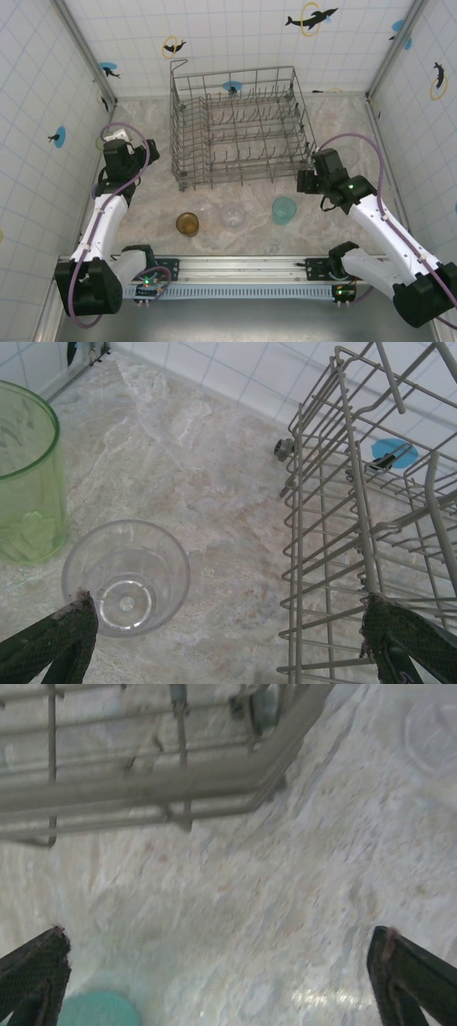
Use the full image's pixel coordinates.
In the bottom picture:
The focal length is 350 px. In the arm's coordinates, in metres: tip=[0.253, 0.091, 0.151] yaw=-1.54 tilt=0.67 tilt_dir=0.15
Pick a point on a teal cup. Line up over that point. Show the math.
Teal cup: pixel (95, 1016)
Going straight down, the gripper lands at: (236, 915)
Gap right in the image: about -0.092 m
Gap up in the image: about -0.064 m
Image right, in the arm's axes = (cos(yaw), sin(yaw)) = (cos(-1.54), sin(-1.54)) = (0.031, -1.000)
Image up, in the arm's axes = (-sin(yaw), cos(yaw)) = (1.000, 0.031)
Move = gap right * image right + gap up * image up = -0.092 * (0.031, -1.000) + (-0.064) * (1.000, 0.031) = (-0.067, 0.090) m
Goal = tip + move = (0.253, 0.091) + (-0.067, 0.090) = (0.186, 0.181) m
Distance to move = sqrt((-0.067)^2 + 0.090^2) = 0.112 m
Lined up to begin with (within 0.02 m)? 0.112 >= 0.02, so no
